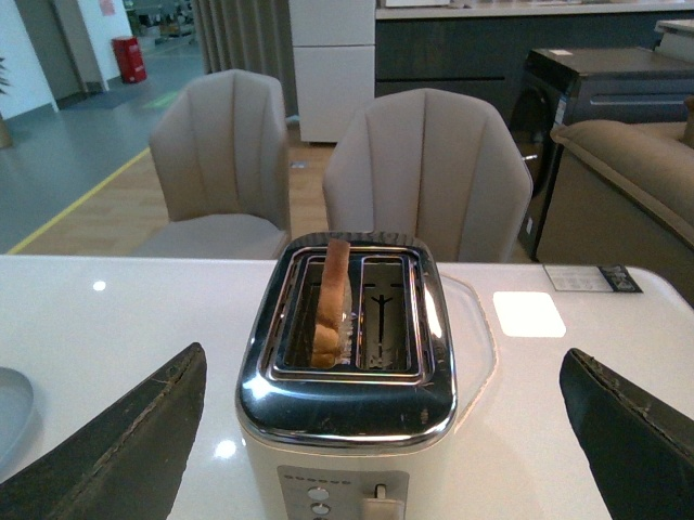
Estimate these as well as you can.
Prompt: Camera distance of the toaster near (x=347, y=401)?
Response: The depth of the toaster near (x=347, y=401) is 11.0 in.

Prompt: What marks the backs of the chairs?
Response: They have seam lines running up and down them.

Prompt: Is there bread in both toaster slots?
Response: No, only the left slot has bread in it.

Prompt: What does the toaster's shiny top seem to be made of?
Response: Polished, chrome-like metal

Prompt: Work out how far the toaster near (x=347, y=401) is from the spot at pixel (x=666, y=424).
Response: In the real scene, the toaster near (x=347, y=401) and the spot at pixel (x=666, y=424) are separated by 8.7 in, point to point.

